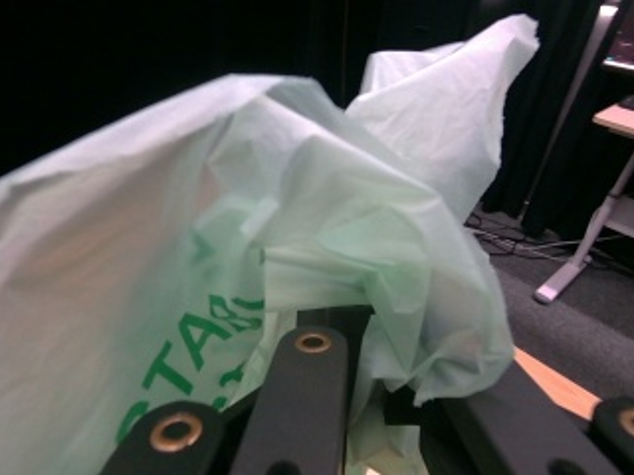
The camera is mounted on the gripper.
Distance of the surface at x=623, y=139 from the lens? 1.74 m.
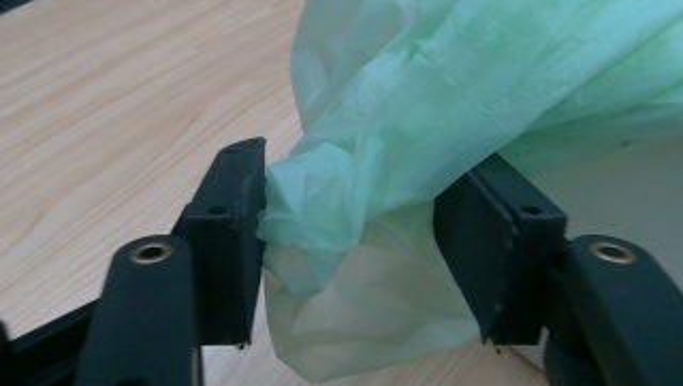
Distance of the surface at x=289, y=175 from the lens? 0.09 m.
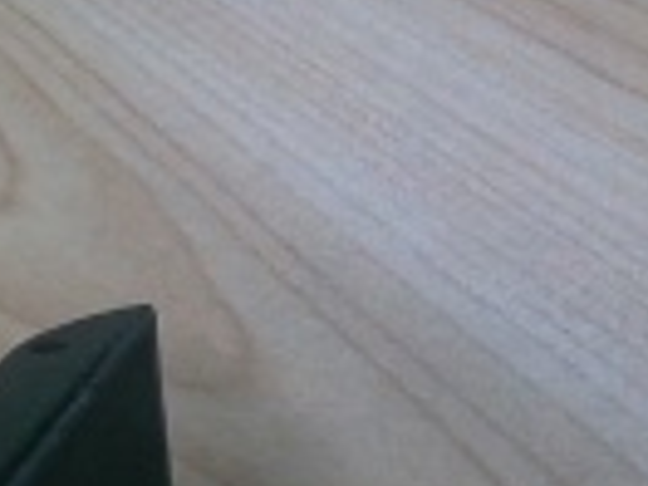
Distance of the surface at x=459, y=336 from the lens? 0.11 m.
